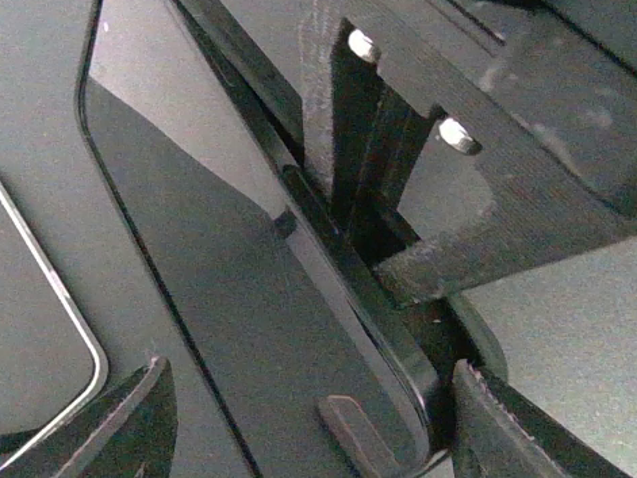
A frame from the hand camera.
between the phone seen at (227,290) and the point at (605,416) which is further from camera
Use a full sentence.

Seen from the camera, of the phone seen at (227,290) and the point at (605,416) the further one is the point at (605,416).

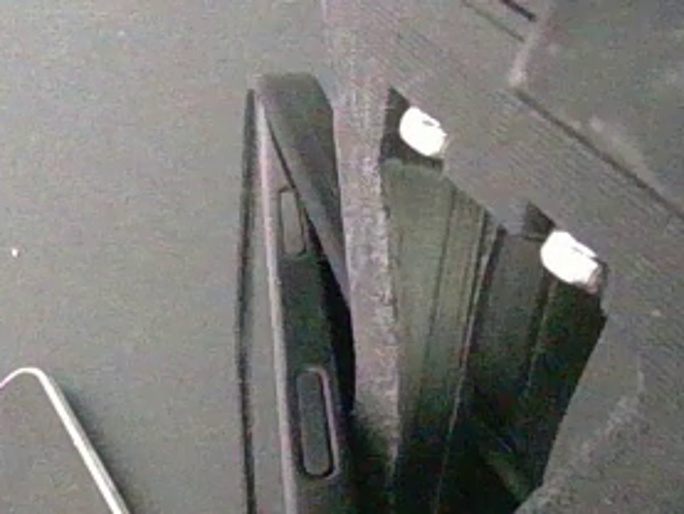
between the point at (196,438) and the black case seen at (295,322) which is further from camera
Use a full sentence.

Seen from the camera, of the point at (196,438) and the black case seen at (295,322) the further one is the point at (196,438).

